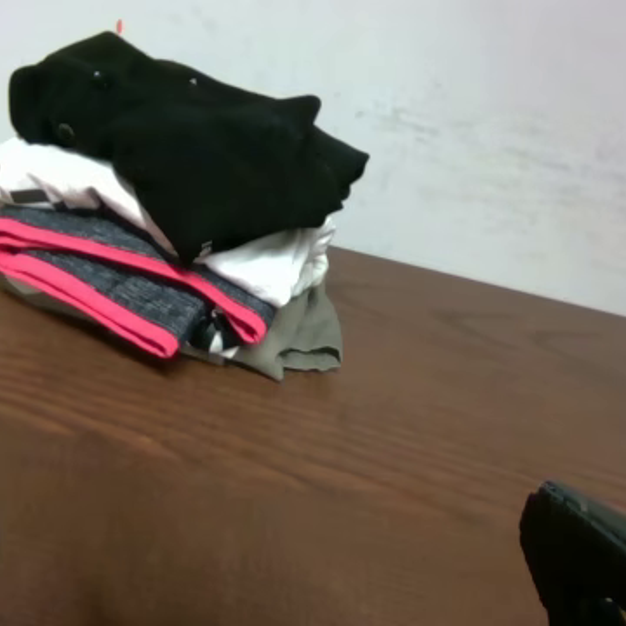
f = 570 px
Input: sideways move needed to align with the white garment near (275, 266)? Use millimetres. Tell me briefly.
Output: 9 mm right to line up with the white garment near (275, 266).
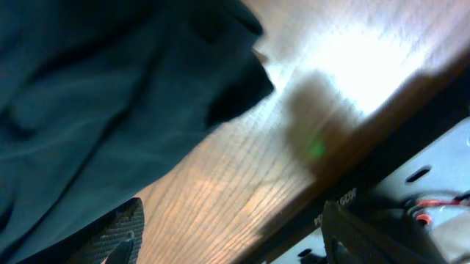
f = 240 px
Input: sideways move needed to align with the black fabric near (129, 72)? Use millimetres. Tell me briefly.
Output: 64 mm left to line up with the black fabric near (129, 72).
